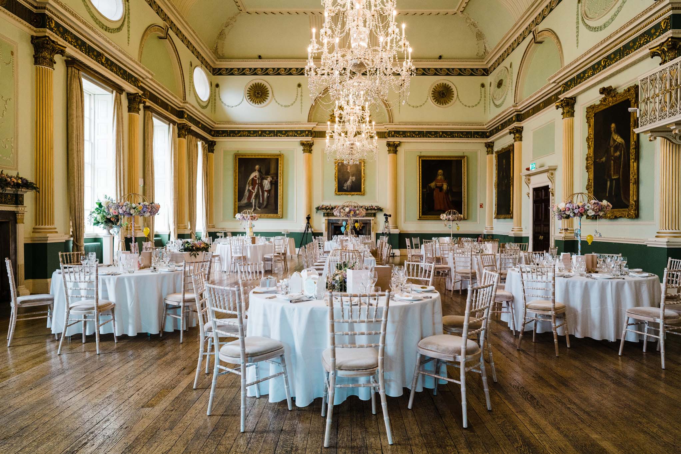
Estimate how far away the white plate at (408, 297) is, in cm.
354.1
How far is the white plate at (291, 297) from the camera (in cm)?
354.6
